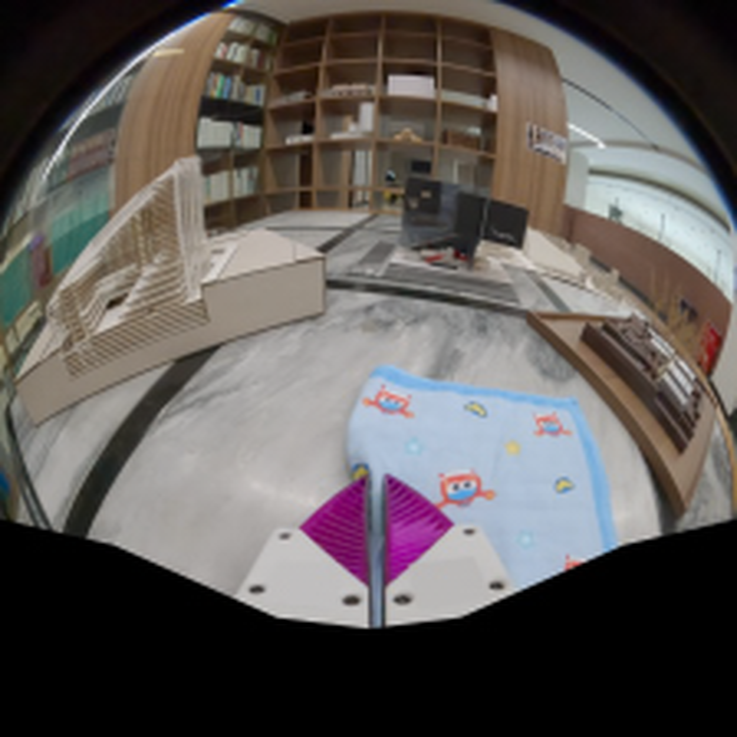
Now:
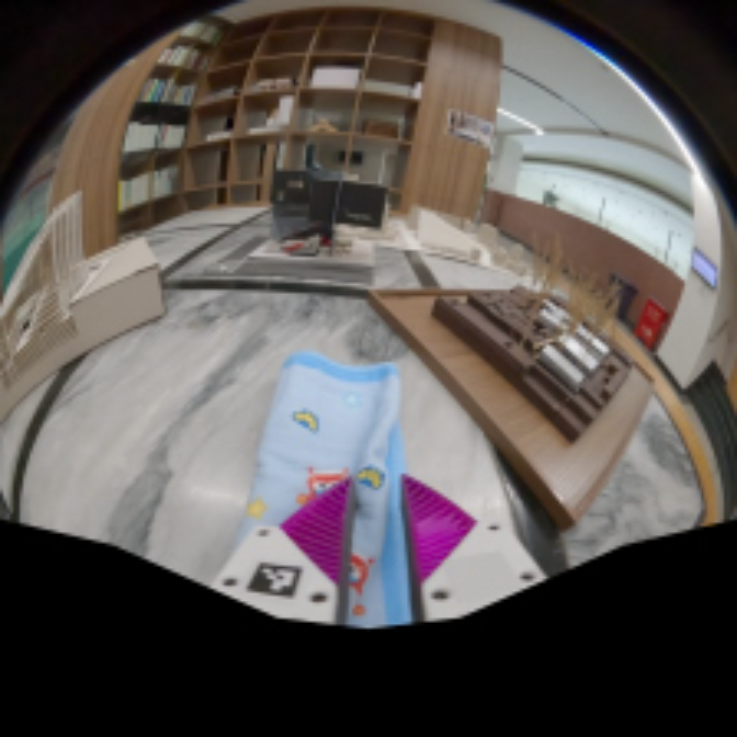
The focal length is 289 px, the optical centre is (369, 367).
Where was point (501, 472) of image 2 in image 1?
[648, 475]
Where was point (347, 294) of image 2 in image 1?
[507, 312]
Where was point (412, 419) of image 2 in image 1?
[598, 433]
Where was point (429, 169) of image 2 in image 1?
[514, 183]
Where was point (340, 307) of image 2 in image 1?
[507, 325]
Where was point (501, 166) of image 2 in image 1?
[570, 179]
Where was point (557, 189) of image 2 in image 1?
[620, 203]
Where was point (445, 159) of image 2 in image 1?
[528, 174]
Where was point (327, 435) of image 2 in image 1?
[557, 448]
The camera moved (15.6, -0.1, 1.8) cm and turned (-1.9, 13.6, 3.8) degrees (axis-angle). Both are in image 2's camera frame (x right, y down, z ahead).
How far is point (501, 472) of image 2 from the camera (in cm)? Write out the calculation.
Match in image 1: (648, 475)
Lens distortion: too large to triangulate
Estimated depth ≈ 23.7 cm
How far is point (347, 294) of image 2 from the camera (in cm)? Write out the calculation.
Match in image 1: (507, 312)
Lens distortion: too large to triangulate
Estimated depth ≈ 48.7 cm
